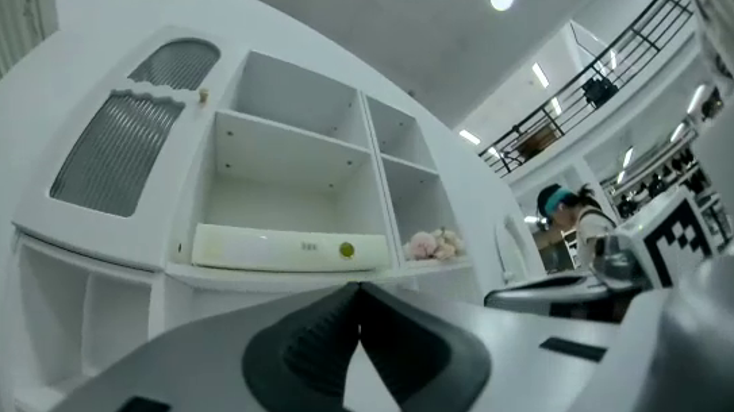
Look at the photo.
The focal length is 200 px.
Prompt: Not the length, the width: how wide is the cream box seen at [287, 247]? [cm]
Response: 6.2 centimeters, roughly.

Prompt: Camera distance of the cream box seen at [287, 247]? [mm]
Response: Looks like 289 millimeters.

